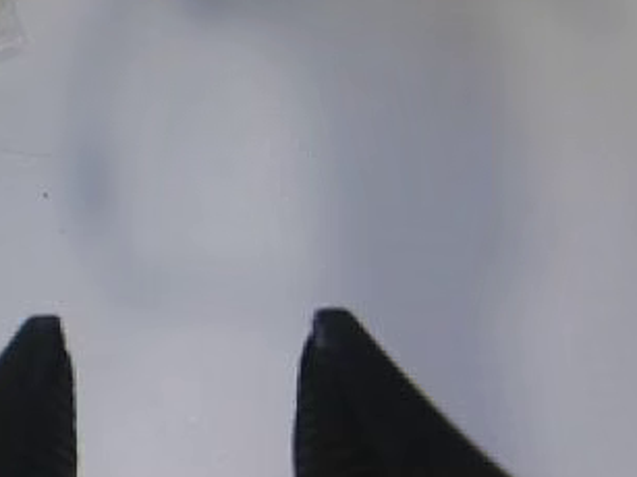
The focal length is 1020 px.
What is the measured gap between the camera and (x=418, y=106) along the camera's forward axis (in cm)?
39.0

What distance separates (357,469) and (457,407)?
31.0 centimetres

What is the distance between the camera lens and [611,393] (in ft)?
1.310

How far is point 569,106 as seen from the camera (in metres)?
0.394

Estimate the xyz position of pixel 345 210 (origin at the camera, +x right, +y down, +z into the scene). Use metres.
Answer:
(0.010, -0.011, 0.390)

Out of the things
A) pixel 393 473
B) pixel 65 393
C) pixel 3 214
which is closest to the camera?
pixel 393 473

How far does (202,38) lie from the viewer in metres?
0.383

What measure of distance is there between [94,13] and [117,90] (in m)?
0.031

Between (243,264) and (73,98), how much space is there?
0.299 ft

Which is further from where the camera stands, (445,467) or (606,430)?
(606,430)

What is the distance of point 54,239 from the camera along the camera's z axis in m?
0.383

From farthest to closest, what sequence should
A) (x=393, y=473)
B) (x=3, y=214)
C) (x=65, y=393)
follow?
(x=3, y=214), (x=65, y=393), (x=393, y=473)

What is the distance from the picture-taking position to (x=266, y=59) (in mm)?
385

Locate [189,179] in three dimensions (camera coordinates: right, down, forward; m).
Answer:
(-0.049, -0.022, 0.385)

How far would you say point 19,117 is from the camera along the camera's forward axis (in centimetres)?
37.9

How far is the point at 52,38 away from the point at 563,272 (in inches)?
8.32

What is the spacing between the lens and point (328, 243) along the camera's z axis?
390mm

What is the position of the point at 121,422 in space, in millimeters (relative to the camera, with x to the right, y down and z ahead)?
(-74, 69, 388)

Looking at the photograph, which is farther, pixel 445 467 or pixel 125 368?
pixel 125 368

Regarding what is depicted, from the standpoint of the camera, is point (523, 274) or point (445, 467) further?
point (523, 274)

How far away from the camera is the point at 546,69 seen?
392 mm

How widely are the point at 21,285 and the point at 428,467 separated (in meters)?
0.319

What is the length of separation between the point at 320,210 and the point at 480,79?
0.255 ft
